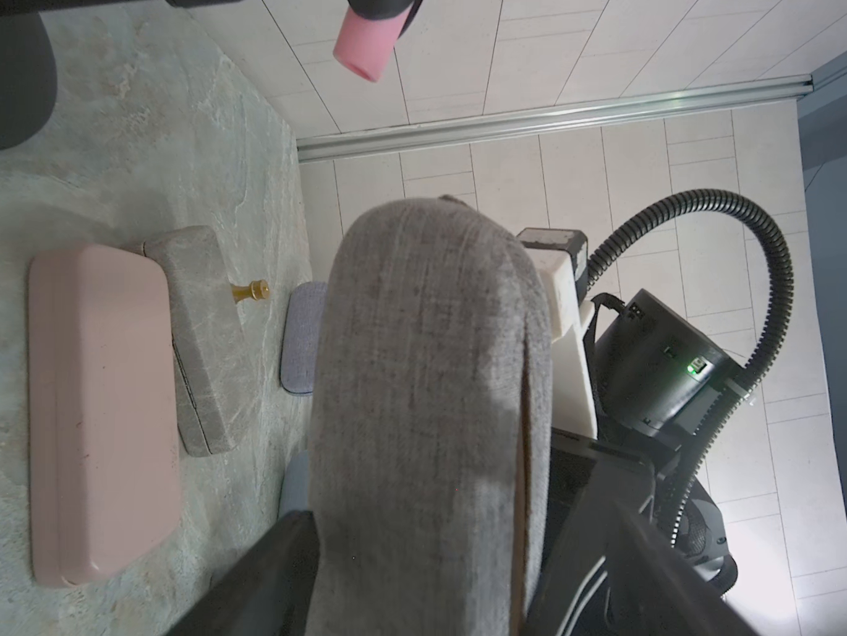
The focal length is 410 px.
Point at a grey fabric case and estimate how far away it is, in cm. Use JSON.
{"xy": [214, 374], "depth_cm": 29.7}
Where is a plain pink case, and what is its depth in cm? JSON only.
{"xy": [107, 495], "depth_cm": 20.4}
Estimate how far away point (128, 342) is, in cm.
22.8
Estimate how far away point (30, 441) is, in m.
0.197
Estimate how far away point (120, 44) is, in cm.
29.0
